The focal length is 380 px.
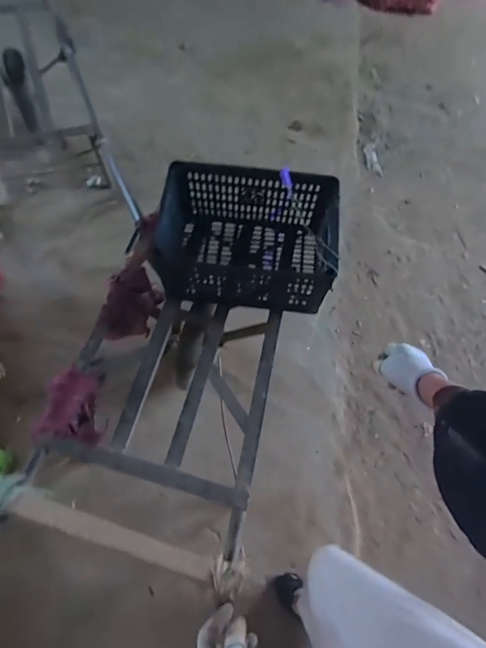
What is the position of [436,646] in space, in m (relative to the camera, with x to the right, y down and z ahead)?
(0.243, 0.407, 0.475)

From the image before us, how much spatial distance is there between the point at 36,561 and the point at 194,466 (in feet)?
1.821

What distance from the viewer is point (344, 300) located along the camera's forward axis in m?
1.670

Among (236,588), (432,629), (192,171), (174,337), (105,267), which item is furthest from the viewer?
(105,267)

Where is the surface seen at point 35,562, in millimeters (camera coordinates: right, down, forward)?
(-645, 739, 1169)

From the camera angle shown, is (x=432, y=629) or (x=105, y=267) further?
(x=105, y=267)

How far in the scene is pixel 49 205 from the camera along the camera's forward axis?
166.8 cm

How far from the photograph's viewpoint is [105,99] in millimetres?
2039

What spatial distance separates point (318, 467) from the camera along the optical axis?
4.244 ft

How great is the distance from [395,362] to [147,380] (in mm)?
655

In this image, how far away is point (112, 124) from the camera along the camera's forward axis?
203.4cm

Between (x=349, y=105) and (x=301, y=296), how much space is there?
2008mm

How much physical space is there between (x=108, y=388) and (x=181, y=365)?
225 millimetres

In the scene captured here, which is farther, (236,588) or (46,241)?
(46,241)

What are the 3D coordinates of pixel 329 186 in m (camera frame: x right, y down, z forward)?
(0.226, -0.358, 0.984)

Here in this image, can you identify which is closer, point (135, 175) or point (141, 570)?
point (141, 570)

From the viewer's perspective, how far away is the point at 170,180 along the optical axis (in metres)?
0.968

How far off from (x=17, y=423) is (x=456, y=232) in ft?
7.089

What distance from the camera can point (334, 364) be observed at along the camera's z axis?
1505mm

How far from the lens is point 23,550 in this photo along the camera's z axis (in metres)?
1.166

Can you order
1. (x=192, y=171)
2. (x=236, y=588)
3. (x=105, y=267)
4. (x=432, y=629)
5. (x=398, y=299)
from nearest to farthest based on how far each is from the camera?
1. (x=432, y=629)
2. (x=236, y=588)
3. (x=192, y=171)
4. (x=105, y=267)
5. (x=398, y=299)

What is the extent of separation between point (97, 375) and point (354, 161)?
1930 millimetres

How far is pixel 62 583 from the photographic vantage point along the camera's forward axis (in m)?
1.076
